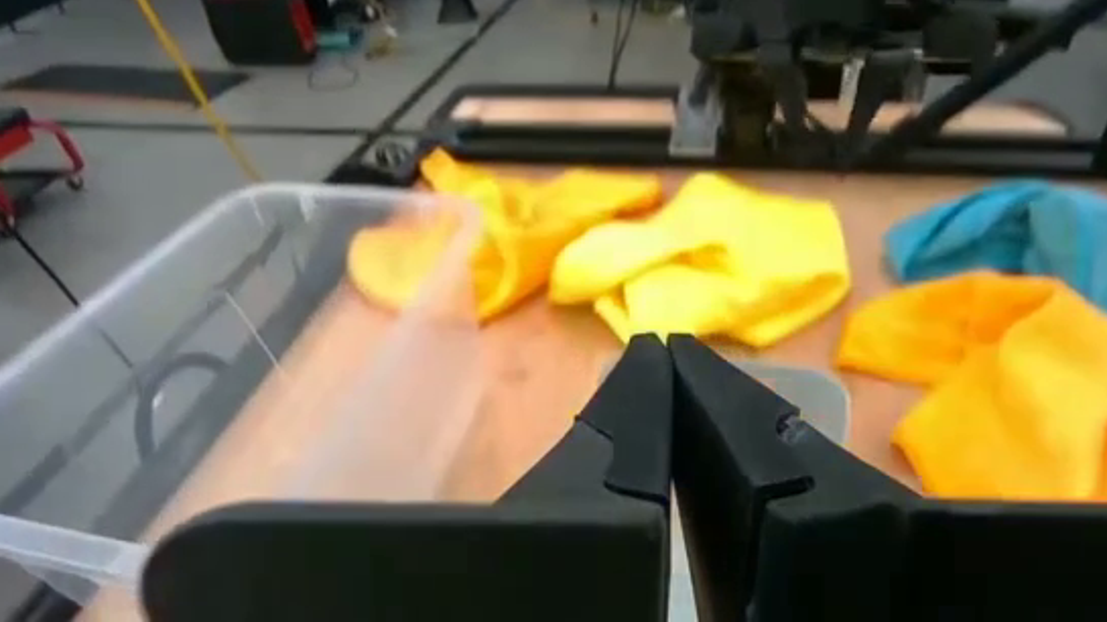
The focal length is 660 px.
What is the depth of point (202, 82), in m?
3.53
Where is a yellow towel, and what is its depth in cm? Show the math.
Position in the image: (730, 267)
Edges: (561, 252), (845, 265)
Size in the image = sqrt((845 - 561)**2 + (265 - 252)**2) = 284 px
Physical size ~ 22.8 cm
Distance = focal length * physical size / size in the image = 660 * 22.8 / 284 = 53.0 cm
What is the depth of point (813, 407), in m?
0.38
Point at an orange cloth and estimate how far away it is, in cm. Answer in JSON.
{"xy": [1047, 415], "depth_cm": 37.6}
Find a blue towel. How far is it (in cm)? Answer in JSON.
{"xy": [1047, 228], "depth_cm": 48.5}
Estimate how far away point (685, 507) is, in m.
0.09
